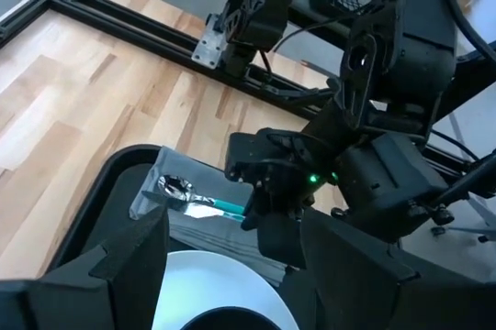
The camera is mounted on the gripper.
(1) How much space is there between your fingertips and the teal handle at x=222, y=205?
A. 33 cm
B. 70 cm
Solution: A.
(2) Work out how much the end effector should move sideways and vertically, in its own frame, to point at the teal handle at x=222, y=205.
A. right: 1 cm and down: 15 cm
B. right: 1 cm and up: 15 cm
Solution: A.
